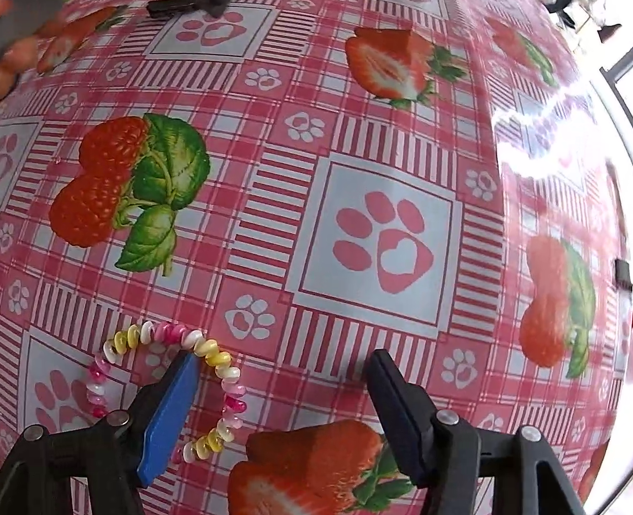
What is the true 3D distance from point (264,414) to point (51,95)? (Unit: mm) Roughly is fine.
=> 241
Is the camera closer to point (51,95) than to point (264,414)?
=> nope
What's the straight distance from point (123,159) over to point (294,152)? (Unit: mm) Roughly is fine.
=> 86
How far away does point (256,357) sit from the point where this was shot? (Unit: mm) Roughly is fine.
=> 118
depth of point (343,88)
(Unit: mm) Roughly is fine.
=> 154
Distance of point (519,229) from the lens? (Unit: mm) Roughly is fine.
=> 148
How far away does point (294,152) sit from the point where this was shot? (Unit: mm) Roughly is fine.
=> 140
